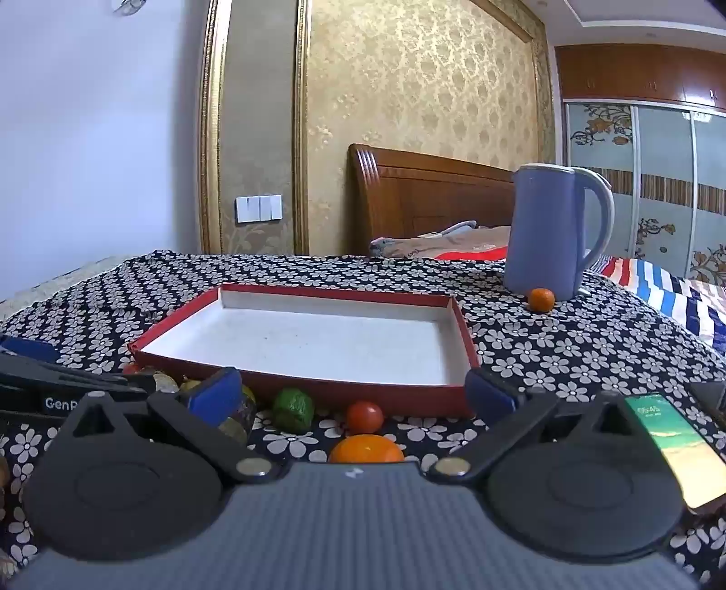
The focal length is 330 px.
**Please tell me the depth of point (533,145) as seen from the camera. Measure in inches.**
Roughly 92.4 in.

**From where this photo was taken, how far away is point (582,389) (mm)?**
It's 264 mm away.

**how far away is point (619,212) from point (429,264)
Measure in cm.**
roughly 319.5 cm

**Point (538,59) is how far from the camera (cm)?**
Around 216.0 cm.

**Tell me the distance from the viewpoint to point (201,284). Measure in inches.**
I'd say 23.4 in.

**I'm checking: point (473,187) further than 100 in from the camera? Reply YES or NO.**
NO

